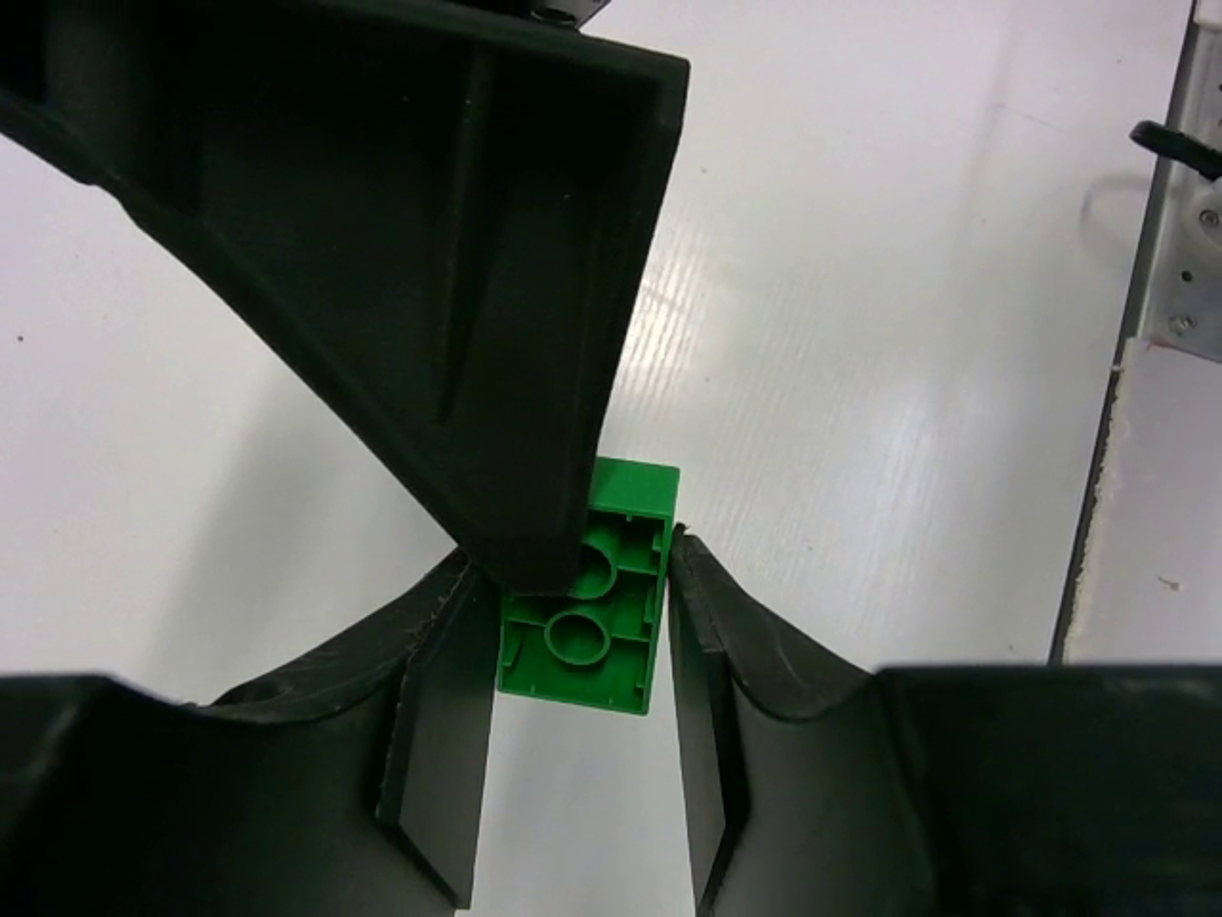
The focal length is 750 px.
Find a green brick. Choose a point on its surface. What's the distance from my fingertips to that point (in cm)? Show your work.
Where the fingertips would meet: pixel (584, 552), depth ≈ 14.9 cm
Green brick: pixel (579, 648), depth ≈ 14.1 cm
Forward = object depth - fingertip depth = 14.1 - 14.9 = -0.8 cm
Right of the fingertips ≈ -0.1 cm
Down from the fingertips ≈ 1.7 cm
Straight-line distance = √(forward² + right² + down²) = √((-0.8)² + (-0.1)² + 1.7²) = 1.9 cm
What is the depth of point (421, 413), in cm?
10.4
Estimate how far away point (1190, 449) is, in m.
0.377
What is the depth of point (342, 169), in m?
0.093
